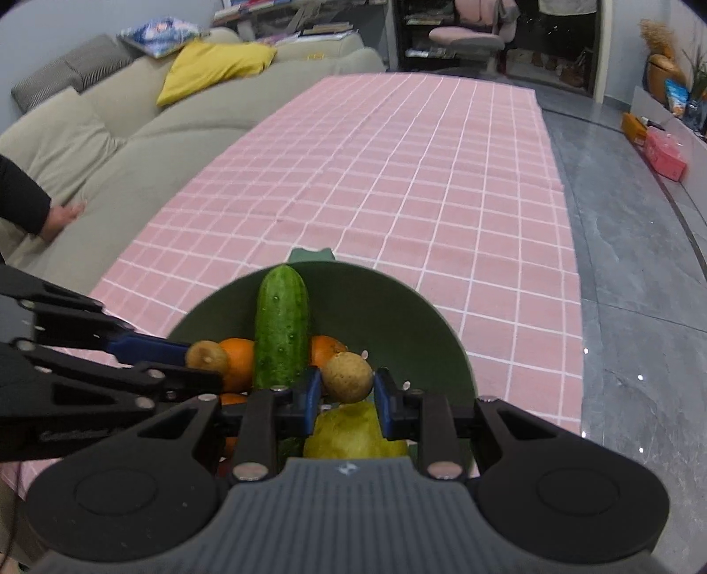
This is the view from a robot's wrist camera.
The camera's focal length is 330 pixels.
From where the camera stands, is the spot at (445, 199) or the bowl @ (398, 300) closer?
the bowl @ (398, 300)

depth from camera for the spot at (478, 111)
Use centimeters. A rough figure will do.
55 cm

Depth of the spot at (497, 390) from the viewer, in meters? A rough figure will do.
0.22 m

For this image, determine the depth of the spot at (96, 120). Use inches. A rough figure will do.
28 in

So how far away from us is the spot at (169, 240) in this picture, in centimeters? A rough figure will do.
40 cm

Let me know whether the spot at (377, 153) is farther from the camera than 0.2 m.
yes

